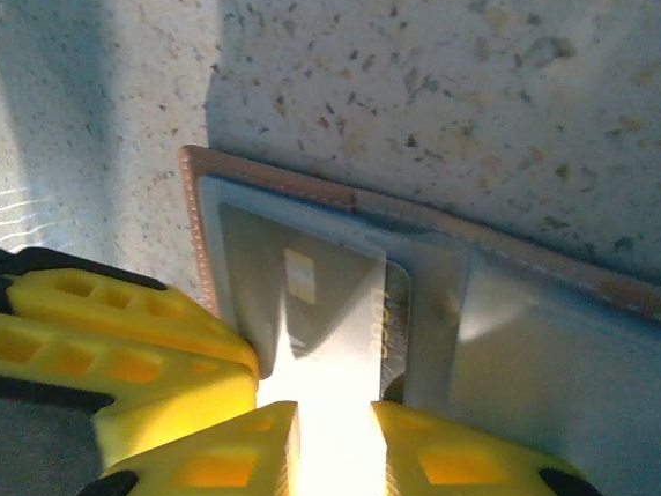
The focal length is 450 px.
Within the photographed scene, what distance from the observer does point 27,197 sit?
283 millimetres

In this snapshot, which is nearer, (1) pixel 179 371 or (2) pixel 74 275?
(1) pixel 179 371

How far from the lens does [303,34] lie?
0.277 feet

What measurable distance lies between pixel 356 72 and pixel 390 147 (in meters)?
0.01

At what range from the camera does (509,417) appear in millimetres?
70

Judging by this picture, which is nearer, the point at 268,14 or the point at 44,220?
the point at 268,14

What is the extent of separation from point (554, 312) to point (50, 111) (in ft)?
0.71

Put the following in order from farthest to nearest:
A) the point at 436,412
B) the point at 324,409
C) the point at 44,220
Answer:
the point at 44,220
the point at 324,409
the point at 436,412

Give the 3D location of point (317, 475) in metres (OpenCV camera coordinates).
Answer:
(-0.004, 0.063, 0.124)

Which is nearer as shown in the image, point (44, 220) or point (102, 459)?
point (102, 459)

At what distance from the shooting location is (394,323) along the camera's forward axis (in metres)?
0.08

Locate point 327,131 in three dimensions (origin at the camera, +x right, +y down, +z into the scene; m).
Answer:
(-0.001, -0.023, 0.088)

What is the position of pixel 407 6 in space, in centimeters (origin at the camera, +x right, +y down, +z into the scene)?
(1.2, -3.7, 6.9)

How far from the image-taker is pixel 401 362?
0.271 ft

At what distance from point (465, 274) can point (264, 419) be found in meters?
0.04

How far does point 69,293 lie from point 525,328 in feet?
0.37

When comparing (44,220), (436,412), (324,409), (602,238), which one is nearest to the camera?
(602,238)

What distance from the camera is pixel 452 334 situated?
7.2cm

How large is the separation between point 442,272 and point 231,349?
0.07 metres

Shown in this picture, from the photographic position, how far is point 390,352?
84mm

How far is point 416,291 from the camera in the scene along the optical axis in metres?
0.07

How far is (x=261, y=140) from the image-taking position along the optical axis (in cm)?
10.4

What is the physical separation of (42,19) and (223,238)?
12.9cm
